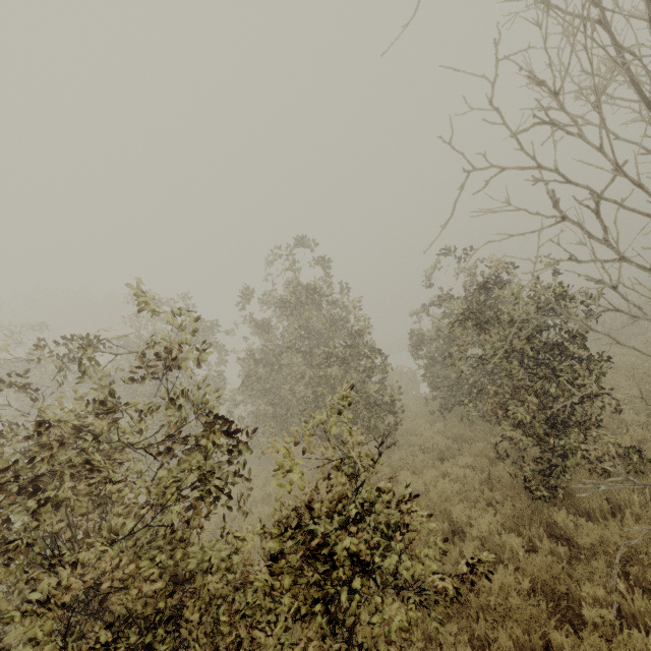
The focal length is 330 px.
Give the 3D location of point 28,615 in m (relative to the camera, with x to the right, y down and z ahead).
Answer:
(-1.60, 1.57, 1.76)

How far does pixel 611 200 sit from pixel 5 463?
581 centimetres

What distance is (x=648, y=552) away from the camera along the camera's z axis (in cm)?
425

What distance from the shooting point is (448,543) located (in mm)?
5680

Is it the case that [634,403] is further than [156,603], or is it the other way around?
[634,403]

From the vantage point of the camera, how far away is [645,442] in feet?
22.0

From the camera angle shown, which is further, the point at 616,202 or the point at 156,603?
the point at 616,202

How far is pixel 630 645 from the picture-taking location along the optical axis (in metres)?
3.18

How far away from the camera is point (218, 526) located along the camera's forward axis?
793cm

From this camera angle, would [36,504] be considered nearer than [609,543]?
Yes

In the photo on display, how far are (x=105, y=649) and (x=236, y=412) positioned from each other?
21.5m

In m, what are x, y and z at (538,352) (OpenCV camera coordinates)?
(3.75, 0.47, 5.73)

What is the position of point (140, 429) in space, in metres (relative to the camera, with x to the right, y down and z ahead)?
(-1.70, 0.96, 3.00)

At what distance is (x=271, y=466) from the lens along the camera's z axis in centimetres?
1114

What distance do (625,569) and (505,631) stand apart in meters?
2.02

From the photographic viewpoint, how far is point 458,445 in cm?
893

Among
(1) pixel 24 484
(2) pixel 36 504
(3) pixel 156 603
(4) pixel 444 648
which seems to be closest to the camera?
(3) pixel 156 603

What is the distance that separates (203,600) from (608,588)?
4933mm

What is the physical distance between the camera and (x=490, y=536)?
17.7 ft

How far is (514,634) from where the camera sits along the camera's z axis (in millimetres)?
3809

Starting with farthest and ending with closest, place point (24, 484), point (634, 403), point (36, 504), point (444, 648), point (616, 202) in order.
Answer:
point (634, 403) > point (444, 648) > point (616, 202) > point (24, 484) > point (36, 504)

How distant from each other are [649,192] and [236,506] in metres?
10.8
